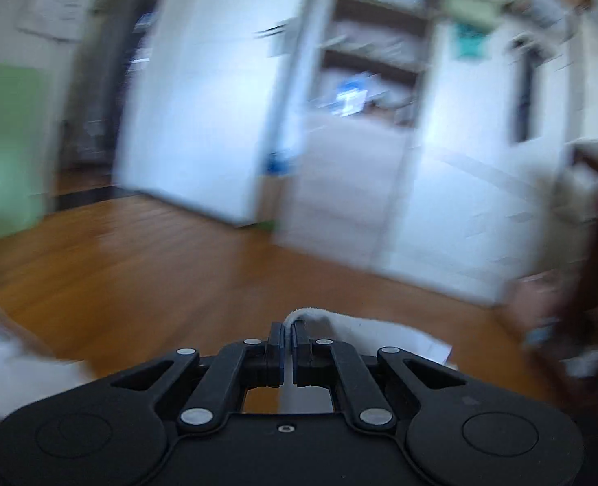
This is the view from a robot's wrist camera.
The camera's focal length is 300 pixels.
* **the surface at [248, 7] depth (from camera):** 1197 millimeters
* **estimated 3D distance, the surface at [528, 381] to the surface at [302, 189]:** 1138 millimeters
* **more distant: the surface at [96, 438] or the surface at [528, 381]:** the surface at [528, 381]
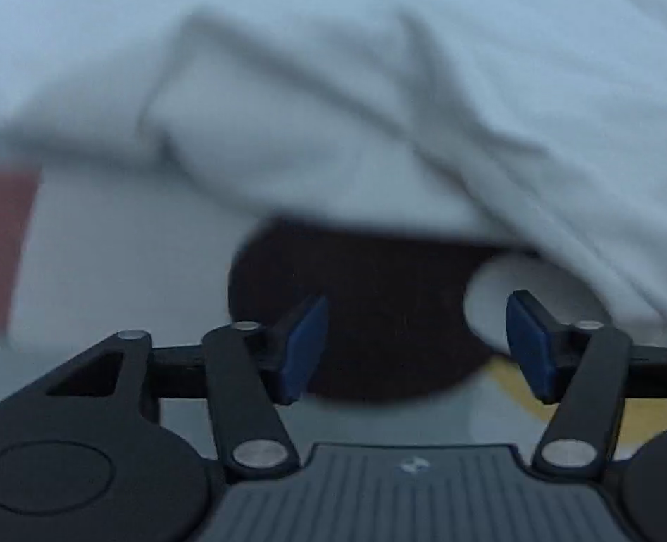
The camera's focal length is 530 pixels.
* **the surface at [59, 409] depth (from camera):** 72 millimeters
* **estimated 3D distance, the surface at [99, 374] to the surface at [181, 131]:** 122 millimeters
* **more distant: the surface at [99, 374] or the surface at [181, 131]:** the surface at [181, 131]
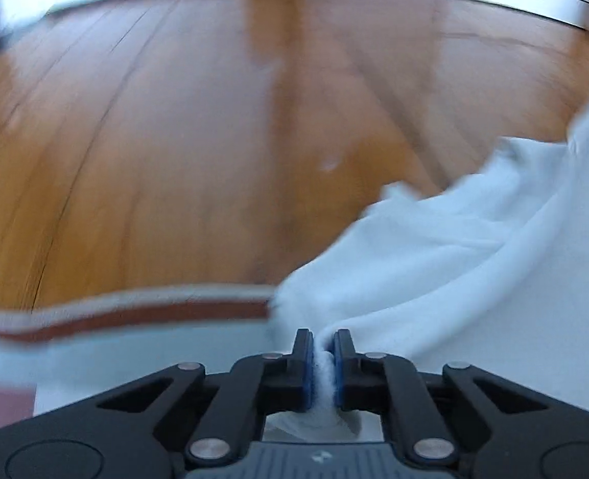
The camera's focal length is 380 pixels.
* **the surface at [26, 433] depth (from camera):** 55 millimeters
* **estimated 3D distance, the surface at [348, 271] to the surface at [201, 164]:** 186 millimeters
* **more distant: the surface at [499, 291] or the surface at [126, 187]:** the surface at [126, 187]
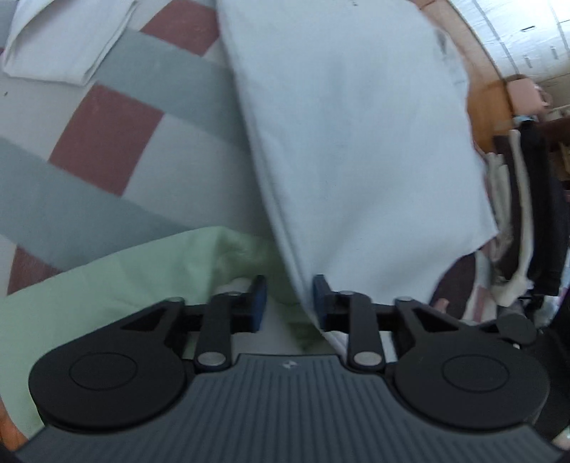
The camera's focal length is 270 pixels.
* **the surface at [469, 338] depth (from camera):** 61 millimeters
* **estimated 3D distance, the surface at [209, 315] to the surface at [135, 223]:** 107 millimeters
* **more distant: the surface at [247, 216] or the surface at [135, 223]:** the surface at [247, 216]
